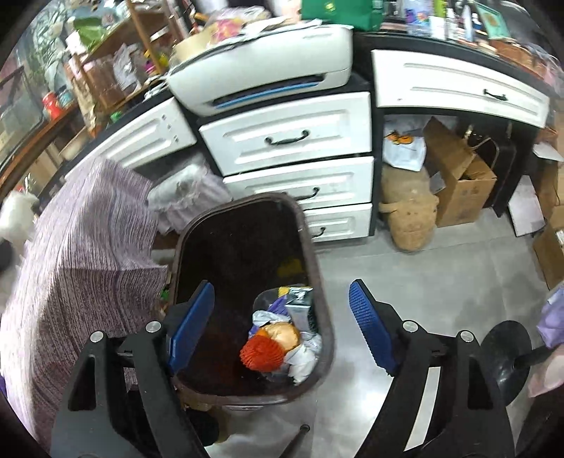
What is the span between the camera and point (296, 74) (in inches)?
14.29

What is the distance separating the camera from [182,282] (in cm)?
30.1

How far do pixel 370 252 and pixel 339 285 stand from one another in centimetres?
19.2

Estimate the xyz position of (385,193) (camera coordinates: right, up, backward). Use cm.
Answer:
(36.6, 12.5, -70.8)

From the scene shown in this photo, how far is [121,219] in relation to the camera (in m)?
0.24

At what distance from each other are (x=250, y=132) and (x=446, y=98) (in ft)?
1.73

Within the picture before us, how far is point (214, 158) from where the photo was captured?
57.8 cm

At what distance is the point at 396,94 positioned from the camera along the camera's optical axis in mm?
390

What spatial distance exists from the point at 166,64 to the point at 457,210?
51.08 inches

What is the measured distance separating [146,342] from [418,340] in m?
0.10

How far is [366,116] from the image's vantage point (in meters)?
0.45

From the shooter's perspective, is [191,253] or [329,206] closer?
[191,253]

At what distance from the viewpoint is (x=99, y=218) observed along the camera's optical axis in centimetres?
19.6

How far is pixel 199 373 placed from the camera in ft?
0.81

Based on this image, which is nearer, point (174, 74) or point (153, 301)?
point (153, 301)

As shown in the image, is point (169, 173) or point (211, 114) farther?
point (169, 173)

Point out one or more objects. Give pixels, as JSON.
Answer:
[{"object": "orange foam net", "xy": [263, 354]}, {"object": "tissue", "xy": [16, 215]}]

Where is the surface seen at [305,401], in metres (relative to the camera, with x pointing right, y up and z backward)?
(0.073, -0.557, -0.531)
